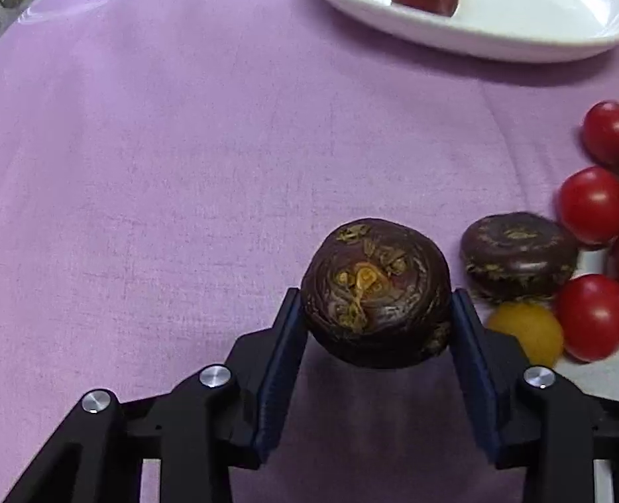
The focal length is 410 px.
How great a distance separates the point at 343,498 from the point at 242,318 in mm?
68

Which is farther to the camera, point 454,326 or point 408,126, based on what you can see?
point 408,126

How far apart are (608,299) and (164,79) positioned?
23.5 centimetres

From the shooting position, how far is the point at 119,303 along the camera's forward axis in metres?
0.145

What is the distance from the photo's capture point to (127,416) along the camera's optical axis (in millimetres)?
80

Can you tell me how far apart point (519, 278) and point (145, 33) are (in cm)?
26.7

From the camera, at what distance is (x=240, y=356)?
0.095 m

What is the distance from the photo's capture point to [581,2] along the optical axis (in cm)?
22.1

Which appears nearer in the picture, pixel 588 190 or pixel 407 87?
pixel 588 190

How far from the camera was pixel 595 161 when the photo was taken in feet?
0.516

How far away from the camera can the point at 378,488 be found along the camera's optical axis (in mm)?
109

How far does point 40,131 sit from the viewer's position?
19.6 cm

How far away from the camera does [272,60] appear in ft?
0.678

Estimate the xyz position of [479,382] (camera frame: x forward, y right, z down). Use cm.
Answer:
(8.0, 3.6, 2.9)

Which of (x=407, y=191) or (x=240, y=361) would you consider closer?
(x=240, y=361)

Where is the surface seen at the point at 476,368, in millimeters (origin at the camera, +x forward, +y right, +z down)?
(83, 36, 27)

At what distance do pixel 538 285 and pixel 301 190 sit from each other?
0.097m

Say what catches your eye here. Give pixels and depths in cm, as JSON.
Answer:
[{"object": "white dish", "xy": [573, 28], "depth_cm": 20.6}, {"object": "purple cloth", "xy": [182, 134], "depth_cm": 18.4}]
